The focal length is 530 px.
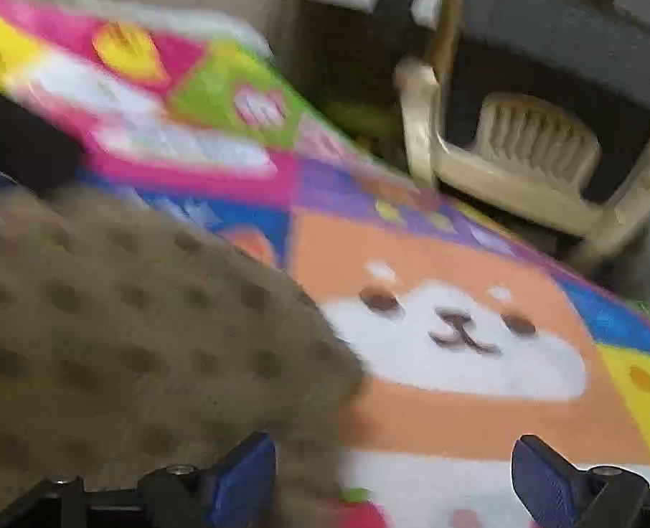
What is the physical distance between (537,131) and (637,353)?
1.873ft

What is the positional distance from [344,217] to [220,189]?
9.0cm

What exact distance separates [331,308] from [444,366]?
6.4cm

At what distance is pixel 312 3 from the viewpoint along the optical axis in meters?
1.209

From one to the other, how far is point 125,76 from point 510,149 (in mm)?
587

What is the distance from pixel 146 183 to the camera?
0.364 meters

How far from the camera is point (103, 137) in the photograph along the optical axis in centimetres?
41.7

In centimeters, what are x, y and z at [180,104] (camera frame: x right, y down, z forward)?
(-20.4, -22.3, 71.3)

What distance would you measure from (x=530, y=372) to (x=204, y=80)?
684mm

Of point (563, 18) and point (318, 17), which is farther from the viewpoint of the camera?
point (318, 17)

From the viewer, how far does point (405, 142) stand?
842 mm

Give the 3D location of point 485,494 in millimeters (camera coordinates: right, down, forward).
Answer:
(58, 85, 181)

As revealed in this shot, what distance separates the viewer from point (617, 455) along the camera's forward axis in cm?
21.5

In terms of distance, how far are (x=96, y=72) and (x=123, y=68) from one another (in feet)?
0.160

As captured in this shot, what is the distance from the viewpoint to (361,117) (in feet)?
4.569

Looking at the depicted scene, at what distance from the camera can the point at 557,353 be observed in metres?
0.269

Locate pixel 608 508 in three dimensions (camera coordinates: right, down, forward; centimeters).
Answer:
(4.5, 3.9, 7.2)

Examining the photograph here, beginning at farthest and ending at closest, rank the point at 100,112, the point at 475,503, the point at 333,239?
1. the point at 100,112
2. the point at 333,239
3. the point at 475,503

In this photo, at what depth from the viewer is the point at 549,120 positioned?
0.777 meters

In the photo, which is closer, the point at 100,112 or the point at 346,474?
the point at 346,474

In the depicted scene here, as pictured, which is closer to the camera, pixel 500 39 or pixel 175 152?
pixel 175 152

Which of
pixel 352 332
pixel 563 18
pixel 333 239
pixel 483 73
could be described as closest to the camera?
pixel 352 332

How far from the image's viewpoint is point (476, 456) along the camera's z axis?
198 mm
